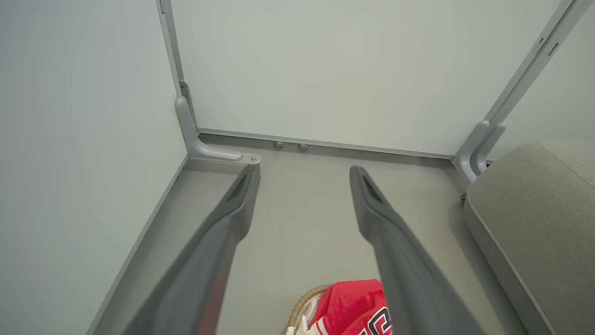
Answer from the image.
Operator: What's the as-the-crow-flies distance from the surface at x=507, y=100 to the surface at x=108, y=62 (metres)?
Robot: Approximately 1.014 m
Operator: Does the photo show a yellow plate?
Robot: Nope
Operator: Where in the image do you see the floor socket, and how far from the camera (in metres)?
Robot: I can't answer that: there isn't a floor socket in the photo.
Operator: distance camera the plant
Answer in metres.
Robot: I can't find the plant in this picture.
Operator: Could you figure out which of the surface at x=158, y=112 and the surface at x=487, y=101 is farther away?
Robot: The surface at x=487, y=101
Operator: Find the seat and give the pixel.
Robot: x=534, y=224
